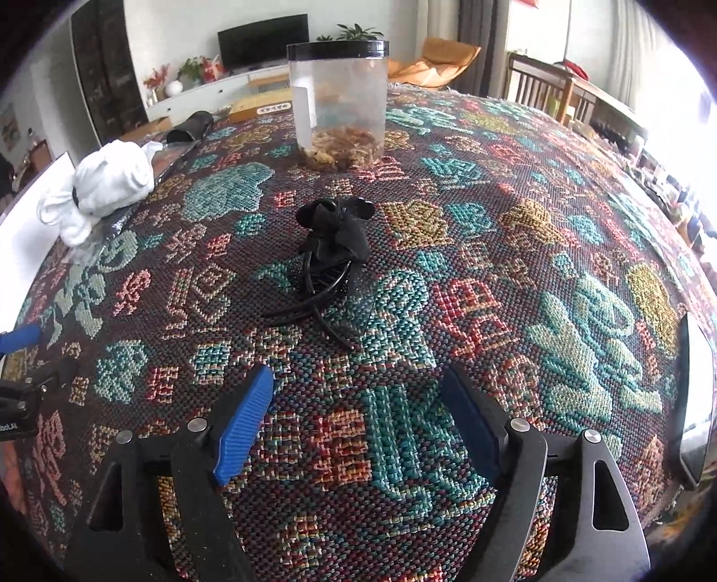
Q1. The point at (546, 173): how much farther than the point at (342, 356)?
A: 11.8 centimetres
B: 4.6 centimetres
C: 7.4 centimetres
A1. A: 11.8 centimetres

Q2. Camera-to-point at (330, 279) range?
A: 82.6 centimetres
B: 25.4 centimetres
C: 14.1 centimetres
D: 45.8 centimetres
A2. C: 14.1 centimetres

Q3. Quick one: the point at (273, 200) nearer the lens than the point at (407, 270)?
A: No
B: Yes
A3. A: No

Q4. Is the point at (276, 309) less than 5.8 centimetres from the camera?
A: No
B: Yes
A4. A: No

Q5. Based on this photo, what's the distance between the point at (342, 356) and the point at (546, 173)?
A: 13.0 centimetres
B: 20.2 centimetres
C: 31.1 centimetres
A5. C: 31.1 centimetres

